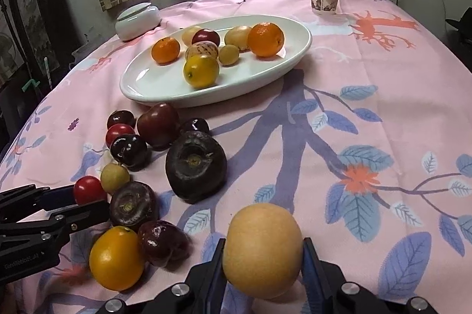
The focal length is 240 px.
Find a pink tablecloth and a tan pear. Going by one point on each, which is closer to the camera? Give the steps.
Pink tablecloth: at (403, 120), depth ≈ 18.3 cm
Tan pear: at (263, 250), depth ≈ 9.2 cm
Compare the depths: 9.2 < 18.3
Closer: tan pear
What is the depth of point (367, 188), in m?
0.15
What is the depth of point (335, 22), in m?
0.34
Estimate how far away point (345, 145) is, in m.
0.17
